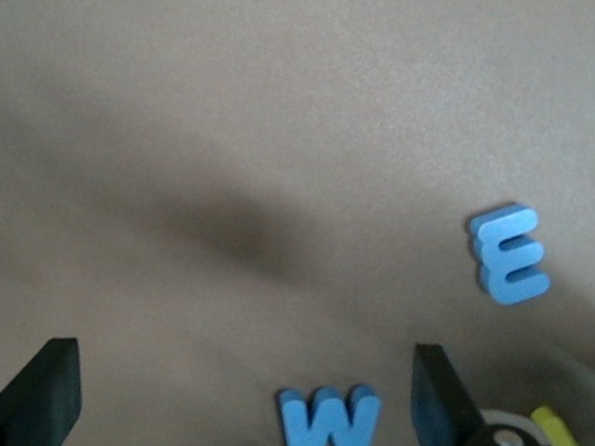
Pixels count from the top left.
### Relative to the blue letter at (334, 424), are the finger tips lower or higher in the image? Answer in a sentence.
In the image, the finger tips appear higher than the blue letter at (334, 424).

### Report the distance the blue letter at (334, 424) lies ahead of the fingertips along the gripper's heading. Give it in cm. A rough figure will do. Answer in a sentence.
For the fingertips to be even with the blue letter at (334, 424), the arm must advance 5 cm.

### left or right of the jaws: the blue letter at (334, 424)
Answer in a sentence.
In the photo, the blue letter at (334, 424) is found to the right of the gripper.

